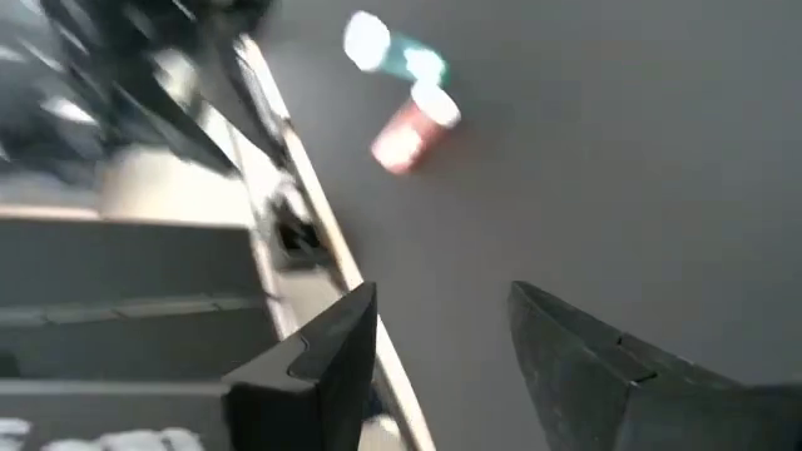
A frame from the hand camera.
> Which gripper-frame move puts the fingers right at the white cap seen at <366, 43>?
1.3 inches left, 2.9 inches up and 6.6 inches forward from the fingertips.
